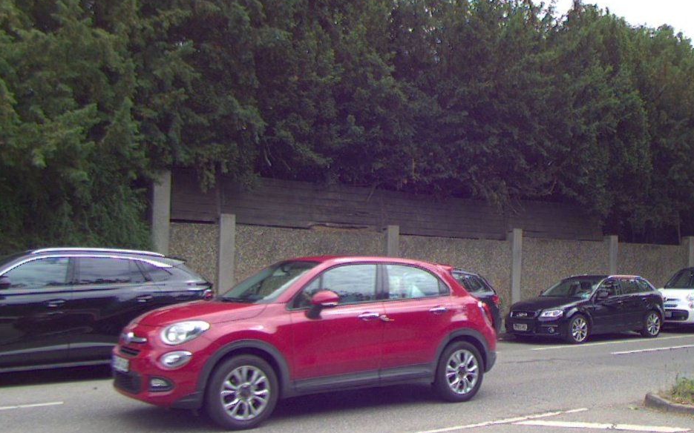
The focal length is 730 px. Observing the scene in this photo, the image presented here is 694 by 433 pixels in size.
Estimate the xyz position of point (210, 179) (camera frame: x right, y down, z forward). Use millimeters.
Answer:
(-2721, -722, 15216)

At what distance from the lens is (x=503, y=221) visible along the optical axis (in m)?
19.4

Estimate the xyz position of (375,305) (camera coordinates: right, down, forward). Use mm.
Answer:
(306, 894, 7558)

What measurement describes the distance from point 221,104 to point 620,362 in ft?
28.2

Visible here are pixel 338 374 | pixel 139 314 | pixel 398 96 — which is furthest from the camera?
pixel 398 96

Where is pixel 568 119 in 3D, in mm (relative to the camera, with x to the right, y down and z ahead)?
(5721, -2404, 18464)

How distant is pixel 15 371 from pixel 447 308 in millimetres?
5910

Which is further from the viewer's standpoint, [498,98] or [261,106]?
[498,98]

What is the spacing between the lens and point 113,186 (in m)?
13.5

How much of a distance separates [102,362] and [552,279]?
33.3ft

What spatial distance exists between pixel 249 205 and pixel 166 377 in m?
6.68

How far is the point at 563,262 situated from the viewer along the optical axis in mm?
19948

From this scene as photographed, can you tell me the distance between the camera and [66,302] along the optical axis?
942 cm

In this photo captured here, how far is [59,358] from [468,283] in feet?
17.0

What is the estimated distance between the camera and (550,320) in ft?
47.9

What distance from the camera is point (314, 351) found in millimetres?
7070

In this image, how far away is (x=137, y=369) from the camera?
32.5 ft

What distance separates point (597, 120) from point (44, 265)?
1444cm

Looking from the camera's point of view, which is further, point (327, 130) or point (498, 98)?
point (498, 98)

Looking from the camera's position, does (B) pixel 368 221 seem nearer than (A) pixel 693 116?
Yes

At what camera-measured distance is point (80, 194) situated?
13260 millimetres

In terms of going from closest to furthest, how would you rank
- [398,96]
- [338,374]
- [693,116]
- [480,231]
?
[338,374] < [398,96] < [480,231] < [693,116]

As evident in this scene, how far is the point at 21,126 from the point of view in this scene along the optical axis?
451 inches
